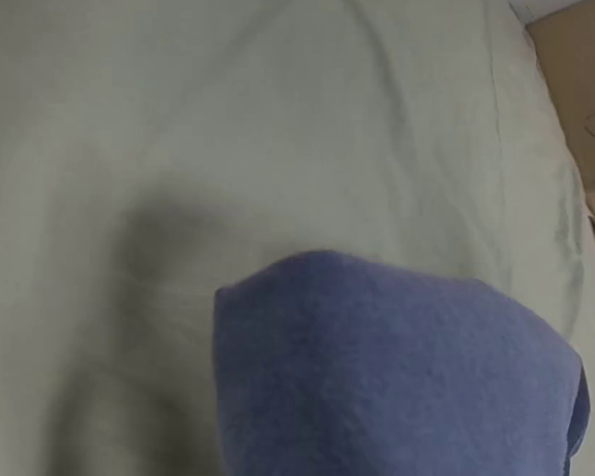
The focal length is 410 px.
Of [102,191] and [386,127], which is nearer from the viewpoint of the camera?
[102,191]

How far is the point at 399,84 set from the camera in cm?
24.9

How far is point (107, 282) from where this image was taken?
0.344ft

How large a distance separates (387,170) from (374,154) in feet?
0.034

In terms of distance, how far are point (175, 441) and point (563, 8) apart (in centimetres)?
125.5

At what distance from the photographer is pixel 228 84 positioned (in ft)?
0.515

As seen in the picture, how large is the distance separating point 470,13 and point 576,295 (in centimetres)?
39.2

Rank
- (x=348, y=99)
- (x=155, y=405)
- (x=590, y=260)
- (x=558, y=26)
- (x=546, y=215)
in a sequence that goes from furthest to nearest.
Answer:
(x=558, y=26)
(x=590, y=260)
(x=546, y=215)
(x=348, y=99)
(x=155, y=405)

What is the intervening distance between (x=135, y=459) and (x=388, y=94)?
8.64 inches

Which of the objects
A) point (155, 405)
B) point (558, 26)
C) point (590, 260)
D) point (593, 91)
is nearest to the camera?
point (155, 405)

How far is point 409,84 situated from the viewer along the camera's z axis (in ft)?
0.852

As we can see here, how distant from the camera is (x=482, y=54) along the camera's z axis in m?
0.428

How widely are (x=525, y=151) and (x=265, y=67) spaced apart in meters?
0.351

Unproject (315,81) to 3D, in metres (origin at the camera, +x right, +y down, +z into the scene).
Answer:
(0.004, -0.075, 0.193)

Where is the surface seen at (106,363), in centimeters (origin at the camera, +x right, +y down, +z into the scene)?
(-5.0, 2.8, 9.7)

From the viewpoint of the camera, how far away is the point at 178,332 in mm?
112

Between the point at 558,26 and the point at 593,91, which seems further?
the point at 558,26

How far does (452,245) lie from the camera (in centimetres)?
22.3

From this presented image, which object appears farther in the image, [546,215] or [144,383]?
[546,215]

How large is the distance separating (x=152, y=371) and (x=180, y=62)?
0.107 m

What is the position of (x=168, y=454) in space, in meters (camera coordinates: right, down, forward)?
(-0.037, 0.053, 0.095)

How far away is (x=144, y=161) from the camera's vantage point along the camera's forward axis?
0.409 ft

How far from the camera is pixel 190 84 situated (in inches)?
5.73
